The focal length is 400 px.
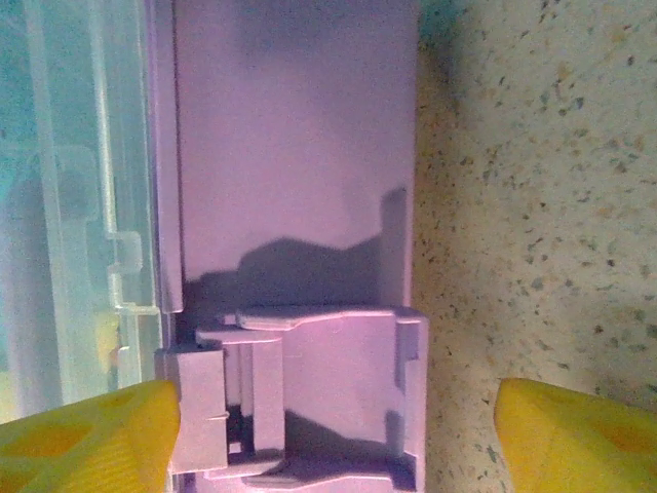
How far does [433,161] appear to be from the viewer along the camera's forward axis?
146mm

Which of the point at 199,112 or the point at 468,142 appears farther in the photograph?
the point at 468,142

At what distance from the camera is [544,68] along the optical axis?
10.0cm

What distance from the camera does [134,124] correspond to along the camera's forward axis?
0.095 meters

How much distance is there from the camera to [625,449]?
0.212ft

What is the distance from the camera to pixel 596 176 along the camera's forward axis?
8.8cm

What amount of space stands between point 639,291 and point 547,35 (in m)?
0.065

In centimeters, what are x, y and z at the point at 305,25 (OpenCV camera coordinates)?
(-0.6, -5.9, 10.5)

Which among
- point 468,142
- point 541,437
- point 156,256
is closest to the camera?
point 541,437

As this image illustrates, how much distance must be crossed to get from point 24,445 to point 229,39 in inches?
3.80

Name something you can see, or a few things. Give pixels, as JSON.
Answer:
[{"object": "purple snap latch", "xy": [309, 402]}]

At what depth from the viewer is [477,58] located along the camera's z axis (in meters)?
0.122

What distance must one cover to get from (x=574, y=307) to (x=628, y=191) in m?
0.029

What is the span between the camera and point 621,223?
0.275 feet

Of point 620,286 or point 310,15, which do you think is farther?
point 310,15

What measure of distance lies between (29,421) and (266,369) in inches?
1.81

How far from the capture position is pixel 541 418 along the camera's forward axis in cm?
7.4

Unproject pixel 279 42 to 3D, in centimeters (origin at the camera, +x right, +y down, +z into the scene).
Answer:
(-1.3, -5.4, 10.4)
